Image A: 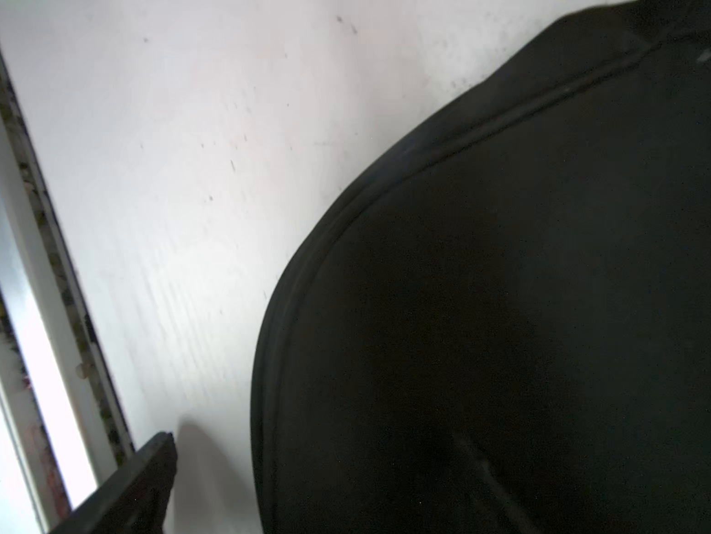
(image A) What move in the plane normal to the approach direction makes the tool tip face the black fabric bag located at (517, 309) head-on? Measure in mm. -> 65 mm right / 34 mm up.
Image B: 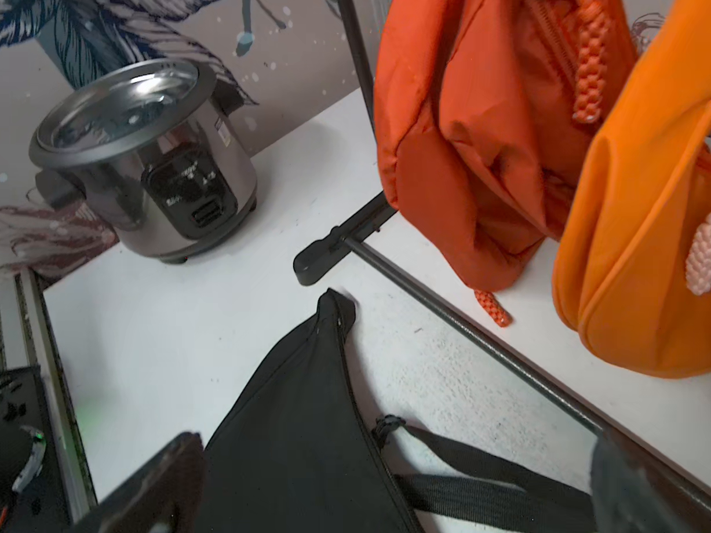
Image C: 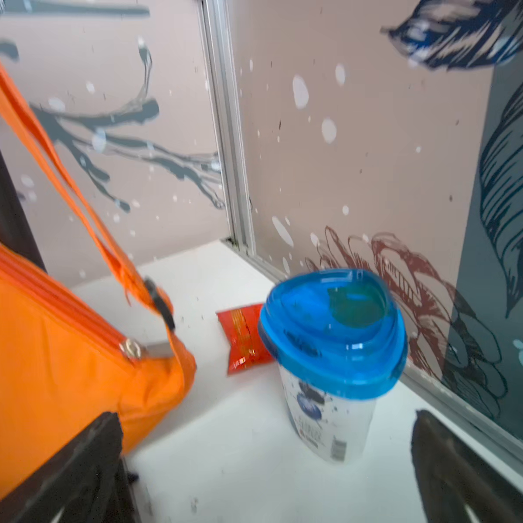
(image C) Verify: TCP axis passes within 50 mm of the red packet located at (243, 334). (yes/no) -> No.
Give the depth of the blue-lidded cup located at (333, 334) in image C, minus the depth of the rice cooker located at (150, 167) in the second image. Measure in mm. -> -224 mm.
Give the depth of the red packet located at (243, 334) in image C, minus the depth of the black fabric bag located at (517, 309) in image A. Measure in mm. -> 209 mm.
